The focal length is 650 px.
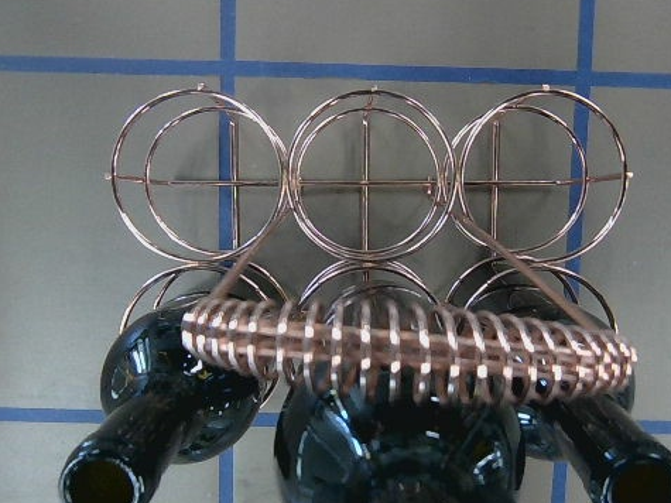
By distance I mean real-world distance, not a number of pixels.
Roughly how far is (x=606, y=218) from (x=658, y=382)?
12.3cm

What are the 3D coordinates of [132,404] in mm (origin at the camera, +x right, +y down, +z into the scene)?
(-71, 53, 229)

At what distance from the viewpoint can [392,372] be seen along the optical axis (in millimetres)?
132

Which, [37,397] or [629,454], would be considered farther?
[37,397]

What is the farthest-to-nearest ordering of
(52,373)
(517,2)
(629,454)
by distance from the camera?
(52,373) → (517,2) → (629,454)

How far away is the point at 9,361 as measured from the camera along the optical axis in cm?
46.2

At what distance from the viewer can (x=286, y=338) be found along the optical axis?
0.13 meters

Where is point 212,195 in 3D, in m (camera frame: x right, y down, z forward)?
(-0.083, -0.038, 0.448)

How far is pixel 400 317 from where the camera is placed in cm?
14.1

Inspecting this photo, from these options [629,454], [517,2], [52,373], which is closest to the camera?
[629,454]

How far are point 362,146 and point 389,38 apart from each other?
72 mm

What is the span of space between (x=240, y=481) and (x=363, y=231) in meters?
0.20

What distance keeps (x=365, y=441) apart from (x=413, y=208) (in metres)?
0.30

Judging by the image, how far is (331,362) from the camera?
0.424 ft

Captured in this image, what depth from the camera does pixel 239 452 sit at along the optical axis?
46.2 cm

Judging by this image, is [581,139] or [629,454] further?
[581,139]

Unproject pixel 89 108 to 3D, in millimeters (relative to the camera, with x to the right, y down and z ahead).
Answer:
(-163, -95, 446)

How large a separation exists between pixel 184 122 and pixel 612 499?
351mm

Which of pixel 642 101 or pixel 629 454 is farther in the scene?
pixel 642 101

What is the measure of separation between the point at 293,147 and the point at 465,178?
11.7 centimetres

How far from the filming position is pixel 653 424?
0.45m

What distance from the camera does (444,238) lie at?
1.452ft

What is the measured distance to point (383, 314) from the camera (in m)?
0.14
